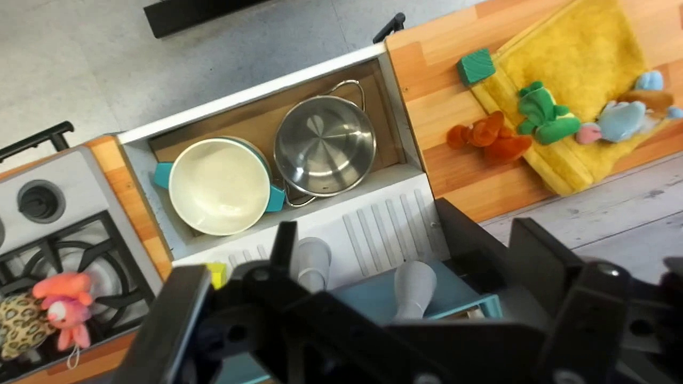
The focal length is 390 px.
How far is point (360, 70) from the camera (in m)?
0.516
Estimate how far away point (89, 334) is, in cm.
45.8
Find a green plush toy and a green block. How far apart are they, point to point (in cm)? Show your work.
Green plush toy: pixel (551, 121), depth ≈ 43.0 cm
Green block: pixel (475, 67), depth ≈ 43.5 cm
Gap in the image plane ≈ 10.2 cm
Depth gap = 43.5 - 43.0 = 0.5 cm
Total distance = √(gap in the image plane² + depth gap²) = √(10.2² + 0.5²) = 10.2 cm
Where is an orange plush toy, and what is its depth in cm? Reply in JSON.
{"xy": [487, 135], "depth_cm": 43.4}
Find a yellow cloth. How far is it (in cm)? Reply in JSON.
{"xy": [577, 52], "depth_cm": 43.9}
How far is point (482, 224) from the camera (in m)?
0.474
